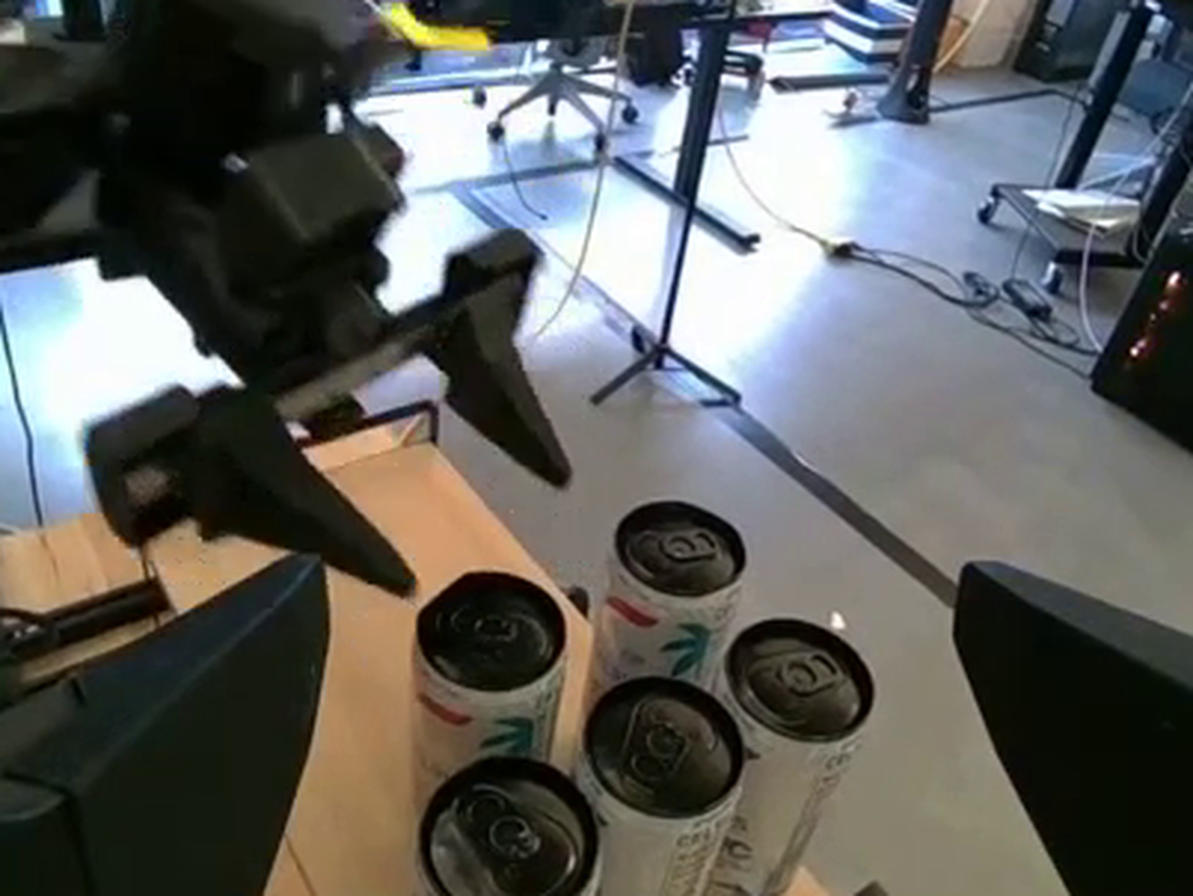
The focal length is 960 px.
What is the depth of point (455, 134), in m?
3.73
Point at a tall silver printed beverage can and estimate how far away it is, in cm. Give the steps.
Location: (660, 758)
Edge pixels: (597, 820), (728, 820)
Span in the image = 728 - 597 = 131 px
Actual span ~ 4.2 cm
Distance from the camera = focal length * actual span / span in the image = 960 * 4.2 / 131 = 30.8 cm
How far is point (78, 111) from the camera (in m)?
0.33
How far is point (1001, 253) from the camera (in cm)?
346.5
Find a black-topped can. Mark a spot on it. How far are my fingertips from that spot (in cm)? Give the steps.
Where the fingertips would meet: at (670, 592), depth ~ 10.9 cm
Black-topped can: at (508, 832), depth ~ 28.6 cm
Forward = object depth - fingertip depth = 28.6 - 10.9 = 17.7 cm
Right of the fingertips ~ -3.1 cm
Down from the fingertips ~ 10.2 cm
Total distance = sqrt(forward**2 + right**2 + down**2) = sqrt(17.7**2 + (-3.1)**2 + 10.2**2) = 20.7 cm
